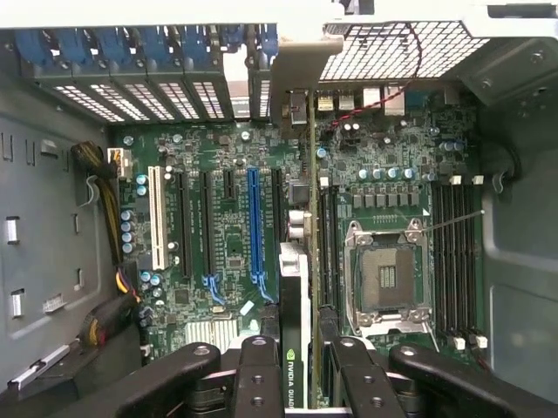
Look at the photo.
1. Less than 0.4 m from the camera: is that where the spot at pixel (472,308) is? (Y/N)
Y
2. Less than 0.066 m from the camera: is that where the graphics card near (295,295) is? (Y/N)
N
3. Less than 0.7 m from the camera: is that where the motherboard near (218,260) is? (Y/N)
Y
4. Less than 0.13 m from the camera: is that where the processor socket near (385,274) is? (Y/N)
N
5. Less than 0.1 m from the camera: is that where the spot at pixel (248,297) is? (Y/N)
N
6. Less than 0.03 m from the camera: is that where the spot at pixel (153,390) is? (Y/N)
N
